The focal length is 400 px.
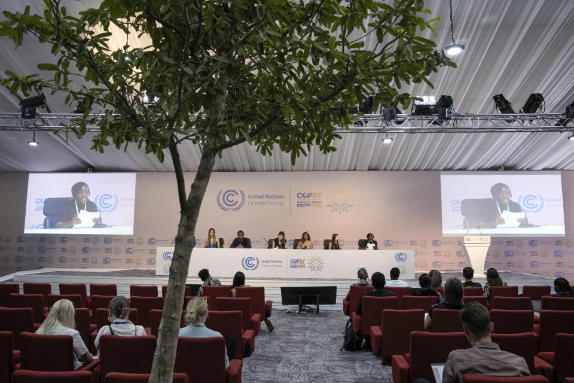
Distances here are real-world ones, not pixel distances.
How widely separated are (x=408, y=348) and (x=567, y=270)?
37.1 ft

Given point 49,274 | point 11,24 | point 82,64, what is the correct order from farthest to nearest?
point 49,274 > point 82,64 > point 11,24

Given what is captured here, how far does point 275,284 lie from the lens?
8.95 meters

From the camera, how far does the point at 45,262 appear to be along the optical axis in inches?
516

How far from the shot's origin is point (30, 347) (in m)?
2.66

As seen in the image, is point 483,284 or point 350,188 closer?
point 483,284

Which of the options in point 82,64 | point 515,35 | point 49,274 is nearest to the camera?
point 82,64

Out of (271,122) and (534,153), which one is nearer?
(271,122)

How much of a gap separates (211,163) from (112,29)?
313 inches

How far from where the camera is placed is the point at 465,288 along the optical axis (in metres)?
5.67

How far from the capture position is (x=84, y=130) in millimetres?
1826

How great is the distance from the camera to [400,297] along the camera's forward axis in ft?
17.9

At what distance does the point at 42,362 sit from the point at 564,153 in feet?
44.3

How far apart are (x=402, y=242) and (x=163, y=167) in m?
8.03

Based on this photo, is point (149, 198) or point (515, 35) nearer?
point (515, 35)

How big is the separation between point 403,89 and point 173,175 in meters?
7.72

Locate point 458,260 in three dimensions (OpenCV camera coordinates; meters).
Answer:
(5.29, 2.13, 12.46)

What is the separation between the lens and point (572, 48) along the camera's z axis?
7887 mm

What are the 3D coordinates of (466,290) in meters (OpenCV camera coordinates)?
(2.46, 1.35, 5.54)

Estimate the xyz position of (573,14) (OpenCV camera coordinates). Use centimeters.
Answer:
(517, -320, 730)

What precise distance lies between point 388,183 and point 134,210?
825 cm

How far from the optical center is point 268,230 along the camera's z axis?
12875 mm

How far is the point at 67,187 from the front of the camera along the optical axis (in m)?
13.0
